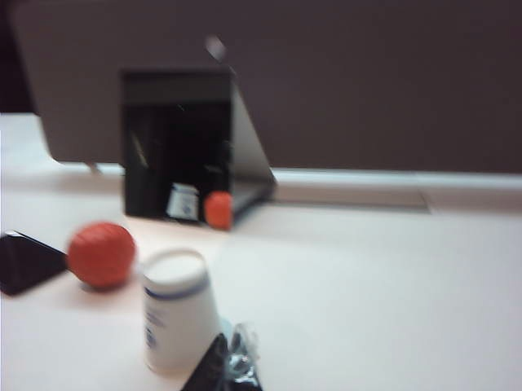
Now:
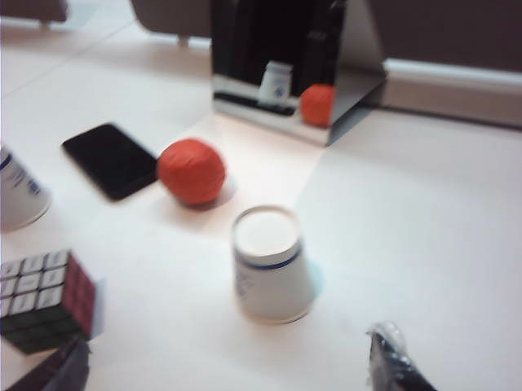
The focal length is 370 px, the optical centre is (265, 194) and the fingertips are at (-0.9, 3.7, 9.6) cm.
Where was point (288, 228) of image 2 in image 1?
[195, 262]
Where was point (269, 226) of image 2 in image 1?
[178, 263]
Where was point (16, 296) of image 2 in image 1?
out of view
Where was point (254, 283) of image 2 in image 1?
[163, 322]
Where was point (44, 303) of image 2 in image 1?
out of view
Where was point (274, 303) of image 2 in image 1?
[184, 345]
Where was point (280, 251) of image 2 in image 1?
[188, 277]
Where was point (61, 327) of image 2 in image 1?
out of view
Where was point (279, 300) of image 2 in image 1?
[189, 340]
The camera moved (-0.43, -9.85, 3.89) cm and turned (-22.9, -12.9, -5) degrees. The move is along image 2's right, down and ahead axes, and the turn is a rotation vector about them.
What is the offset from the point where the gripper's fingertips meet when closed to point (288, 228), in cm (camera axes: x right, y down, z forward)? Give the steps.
Same point in image 1: (195, 262)
Lens distortion: small
Without the rotation = (195, 262) rotated by (22.9, 12.9, 5) degrees = (281, 109)
Disparity in y = 109 − 228 = -119 px
Pixels from centre = 109 − 194 = -85 px
Depth = (focal length × move down − pixels from centre × move ahead) / disparity = (370 × (-9.85) − (-85) × 3.89) / (-119) = (-3644.5 − (-330.65)) / (-119) = -3313.85 / (-119) = 27.8 cm
Right of the camera = (x − centre x) × depth / focal length = (288 − 265) × 27.8 / 370 = 1.7 cm
Down from the camera = (y − centre y) × depth / focal length = (228 − 194) × 27.8 / 370 = 2.6 cm
Offset = (right, down, depth) − fingertips = (1.7, 2.6, 27.8) − (-0.9, 3.7, 9.6) = (2.6, -1.1, 18.2) cm
Would the fingertips close on that exact spot? no
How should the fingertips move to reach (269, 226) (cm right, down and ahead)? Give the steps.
Same point in image 1: (178, 263)
Lens distortion: small
Without the rotation = (178, 263) rotated by (22.9, 12.9, 5) degrees = (264, 109)
Disparity in y = 109 − 226 = -117 px
Pixels from centre = 109 − 194 = -85 px
Depth = (focal length × move down − pixels from centre × move ahead) / disparity = (370 × (-9.85) − (-85) × 3.89) / (-117) = (-3644.5 − (-330.65)) / (-117) = -3313.85 / (-117) = 28.3 cm
Right of the camera = (x − centre x) × depth / focal length = (269 − 265) × 28.3 / 370 = 0.3 cm
Down from the camera = (y − centre y) × depth / focal length = (226 − 194) × 28.3 / 370 = 2.4 cm
Offset = (right, down, depth) − fingertips = (0.3, 2.4, 28.3) − (-0.9, 3.7, 9.6) = (1.2, -1.3, 18.7) cm
Would the fingertips close on that exact spot? no
